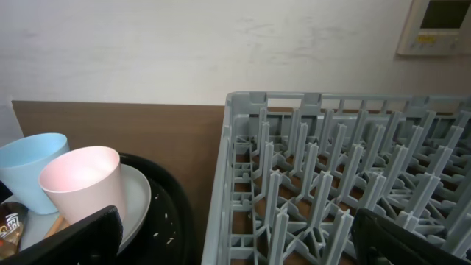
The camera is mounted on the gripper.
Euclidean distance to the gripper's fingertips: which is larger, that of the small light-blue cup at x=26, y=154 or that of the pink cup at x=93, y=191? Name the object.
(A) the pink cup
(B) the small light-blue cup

B

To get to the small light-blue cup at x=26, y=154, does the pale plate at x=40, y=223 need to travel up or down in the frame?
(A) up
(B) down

A

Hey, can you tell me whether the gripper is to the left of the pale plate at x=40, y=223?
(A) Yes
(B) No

B

